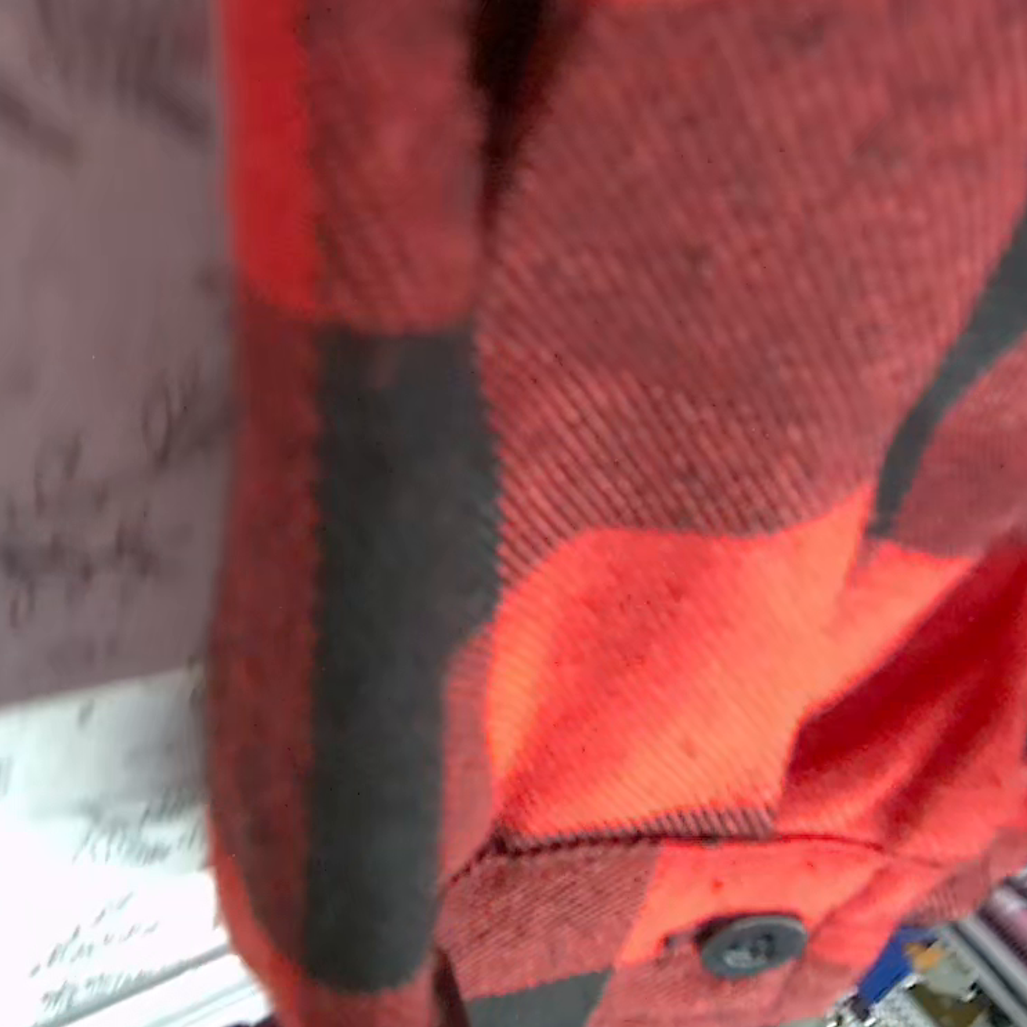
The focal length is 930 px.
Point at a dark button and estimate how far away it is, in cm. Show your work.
Pixel: (744, 944)
Endpoints: (703, 956), (806, 935)
Size in the image = sqrt((806 - 703)**2 + (956 - 935)**2) = 105 px
Real size ~ 1.6 cm
Distance from the camera = focal length * real size / size in the image = 930 * 1.6 / 105 = 14.2 cm
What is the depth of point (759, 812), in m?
0.115
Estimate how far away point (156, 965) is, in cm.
14.8
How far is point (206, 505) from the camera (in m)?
0.093
